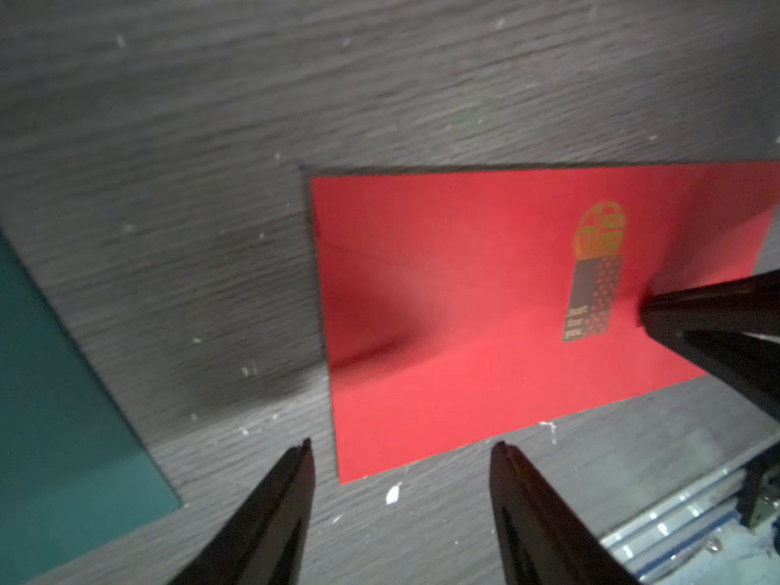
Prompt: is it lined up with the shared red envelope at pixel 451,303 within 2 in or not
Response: Yes

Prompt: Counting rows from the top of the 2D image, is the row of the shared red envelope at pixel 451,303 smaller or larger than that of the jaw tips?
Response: Smaller

